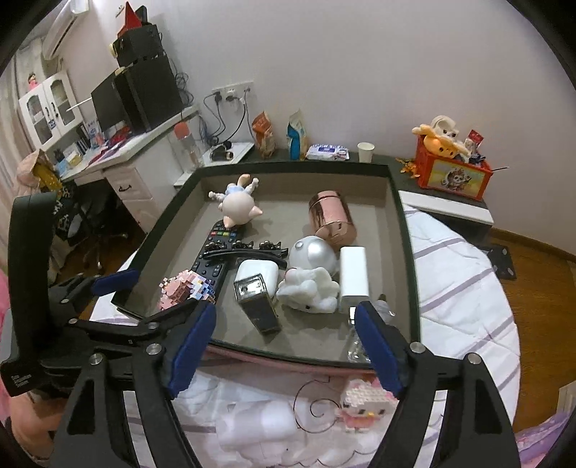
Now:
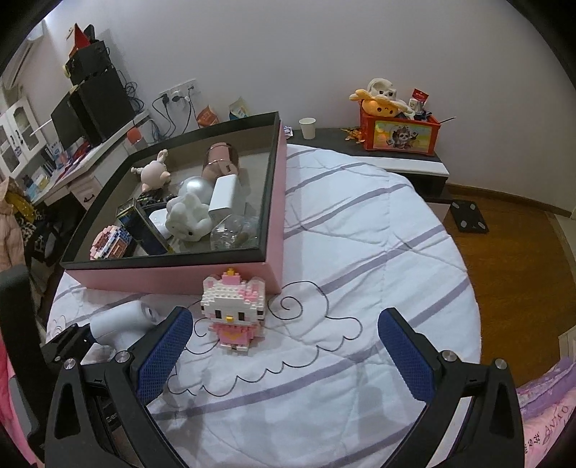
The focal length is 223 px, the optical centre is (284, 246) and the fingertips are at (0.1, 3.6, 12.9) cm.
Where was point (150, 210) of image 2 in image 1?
[240, 257]
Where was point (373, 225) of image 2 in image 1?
[470, 316]
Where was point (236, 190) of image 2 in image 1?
[365, 268]
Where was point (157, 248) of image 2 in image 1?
[269, 323]
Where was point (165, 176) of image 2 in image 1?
[255, 213]
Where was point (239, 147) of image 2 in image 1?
[344, 194]
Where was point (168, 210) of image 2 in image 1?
[286, 279]
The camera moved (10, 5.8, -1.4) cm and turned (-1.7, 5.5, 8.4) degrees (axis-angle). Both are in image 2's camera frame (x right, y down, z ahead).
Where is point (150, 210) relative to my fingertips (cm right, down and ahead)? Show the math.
Match in image 1: (240, 257)
Lens distortion: too large to triangulate
Depth by eye ≈ 24.6 cm
Right of the camera ≈ -17.2 cm
Down from the camera ≈ -4.7 cm
From the fingertips = (right, down, depth) - fingertips = (-17.2, -4.7, 24.6) - (0.1, 3.6, 12.9) = (-17.3, -8.3, 11.7) cm
Between the fingers? no
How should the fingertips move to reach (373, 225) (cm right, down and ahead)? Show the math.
Match in image 1: (470, 316)
Lens distortion: too large to triangulate
Depth by eye ≈ 19.2 cm
Right of the camera ≈ 8.2 cm
Down from the camera ≈ -1.9 cm
From the fingertips = (right, down, depth) - fingertips = (8.2, -1.9, 19.2) - (0.1, 3.6, 12.9) = (8.1, -5.5, 6.3) cm
Between the fingers? no
